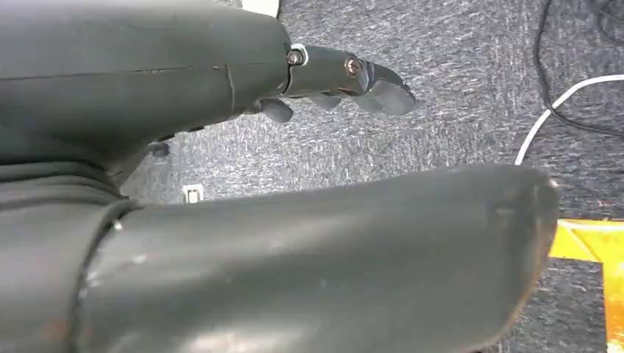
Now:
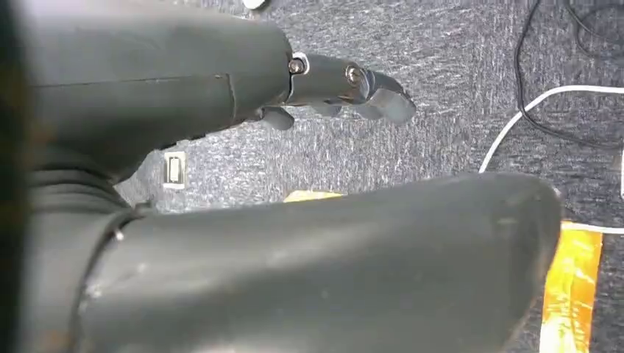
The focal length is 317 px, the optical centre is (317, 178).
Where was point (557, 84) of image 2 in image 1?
[585, 76]
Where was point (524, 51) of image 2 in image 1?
[543, 47]
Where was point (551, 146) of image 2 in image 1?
[588, 142]
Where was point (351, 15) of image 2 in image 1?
[357, 33]
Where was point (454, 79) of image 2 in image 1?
[471, 83]
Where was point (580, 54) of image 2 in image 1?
[605, 43]
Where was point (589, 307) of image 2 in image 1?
out of view
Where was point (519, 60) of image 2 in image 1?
[539, 57]
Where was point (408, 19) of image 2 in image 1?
[415, 29]
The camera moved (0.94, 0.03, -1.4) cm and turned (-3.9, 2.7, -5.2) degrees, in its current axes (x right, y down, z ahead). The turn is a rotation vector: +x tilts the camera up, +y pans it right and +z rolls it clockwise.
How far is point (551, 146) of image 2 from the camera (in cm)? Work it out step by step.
In image 1: (588, 142)
Lens distortion: small
Corrected for the turn = (588, 142) rotated by (3.9, -2.7, 5.2) degrees = (568, 145)
Shift in x = 568 - 551 = 17 px
Pixels from centre = 568 - 317 = 251 px
Depth = (focal length × move right - pixels from centre × move ahead) / shift = (317 × 0.94 - 251 × (-1.4)) / 17 = (297.98 - (-351.4)) / 17 = 649.38 / 17 = 38.2 cm
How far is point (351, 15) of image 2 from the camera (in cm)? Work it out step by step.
In image 1: (357, 33)
Lens distortion: small
Corrected for the turn = (357, 33) rotated by (3.9, -2.7, 5.2) degrees = (357, 11)
Shift in x = 357 - 351 = 6 px, too small to triangulate
Depth ≈ 51.6 cm
